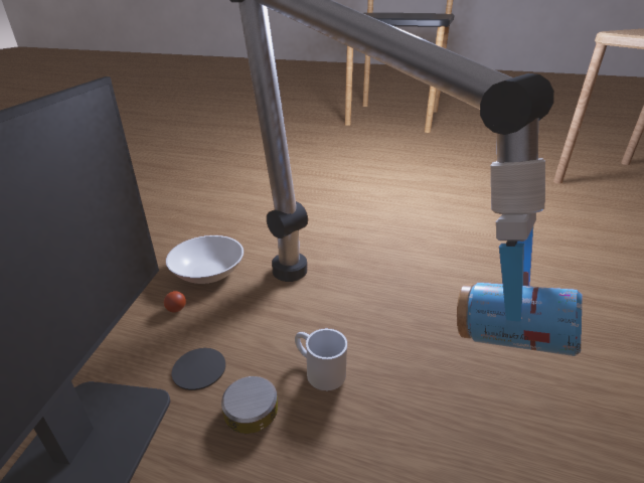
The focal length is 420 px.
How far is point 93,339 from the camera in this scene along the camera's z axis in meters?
0.59

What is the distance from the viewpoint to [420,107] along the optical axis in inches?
90.74

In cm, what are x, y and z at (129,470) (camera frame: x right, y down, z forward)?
(-26.4, 31.3, 56.8)

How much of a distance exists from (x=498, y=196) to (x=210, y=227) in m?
0.83

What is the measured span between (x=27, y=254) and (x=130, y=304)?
0.23 meters

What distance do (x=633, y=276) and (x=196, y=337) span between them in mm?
982

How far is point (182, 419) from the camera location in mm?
647

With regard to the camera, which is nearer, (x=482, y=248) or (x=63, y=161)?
(x=63, y=161)

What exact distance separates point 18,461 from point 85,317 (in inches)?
8.85

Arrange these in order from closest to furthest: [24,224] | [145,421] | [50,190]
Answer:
[24,224]
[50,190]
[145,421]

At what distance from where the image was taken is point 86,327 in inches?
22.61

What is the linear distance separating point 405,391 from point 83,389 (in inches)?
20.87

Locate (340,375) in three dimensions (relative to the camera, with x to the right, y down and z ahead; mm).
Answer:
(31, 222, 686)

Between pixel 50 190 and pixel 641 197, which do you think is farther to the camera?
pixel 641 197

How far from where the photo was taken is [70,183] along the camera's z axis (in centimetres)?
52.7

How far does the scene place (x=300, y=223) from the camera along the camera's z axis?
893 mm

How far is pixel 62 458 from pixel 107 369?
178 mm

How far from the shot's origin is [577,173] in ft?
4.88

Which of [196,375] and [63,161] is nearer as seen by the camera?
[63,161]

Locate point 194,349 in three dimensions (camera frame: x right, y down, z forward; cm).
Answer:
(-23.4, 19.9, 76.5)

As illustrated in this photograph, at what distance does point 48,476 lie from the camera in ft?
1.84

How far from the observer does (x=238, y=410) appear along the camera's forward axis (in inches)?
24.42

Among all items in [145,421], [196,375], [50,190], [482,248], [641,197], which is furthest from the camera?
[641,197]
